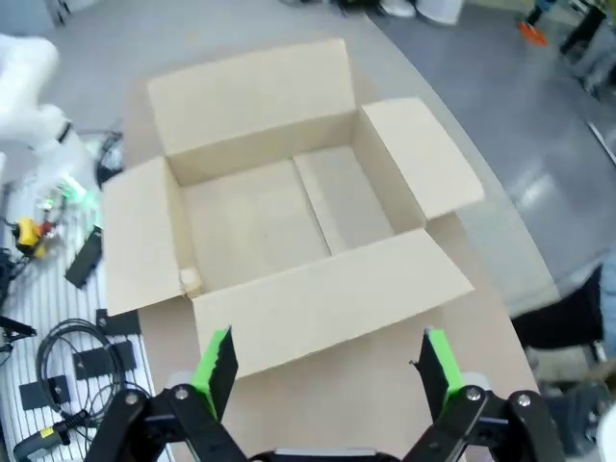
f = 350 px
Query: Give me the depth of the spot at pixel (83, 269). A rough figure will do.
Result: 675 mm
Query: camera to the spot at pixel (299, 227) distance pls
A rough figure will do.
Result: 591 mm
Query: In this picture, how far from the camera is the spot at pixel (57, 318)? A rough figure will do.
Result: 631 mm
